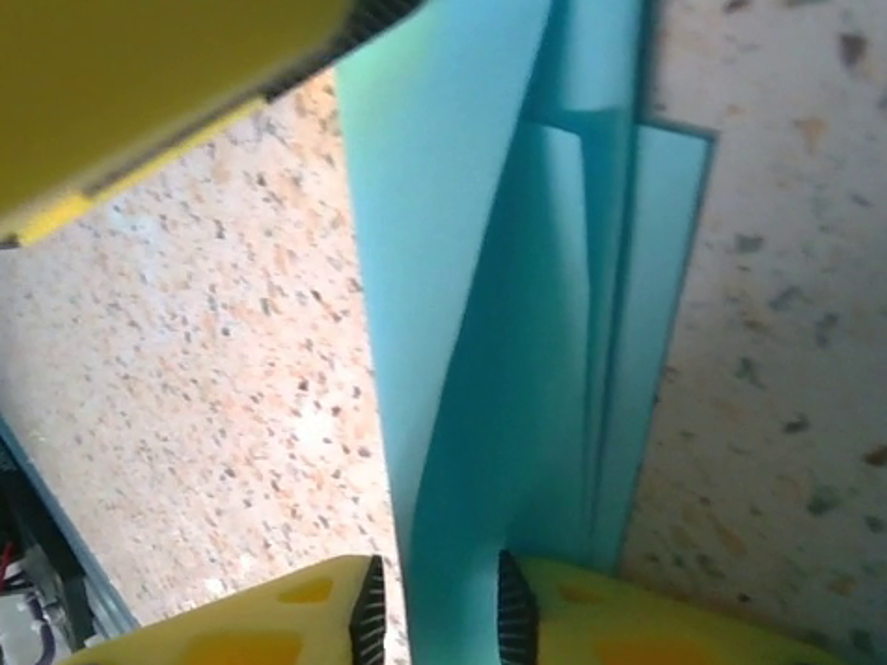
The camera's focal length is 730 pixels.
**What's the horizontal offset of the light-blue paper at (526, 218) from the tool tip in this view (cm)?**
That's 0.8 cm to the right.

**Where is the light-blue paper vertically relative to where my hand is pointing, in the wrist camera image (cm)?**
4.8 cm up in the tool frame.

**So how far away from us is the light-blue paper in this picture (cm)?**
Around 7.5 cm.

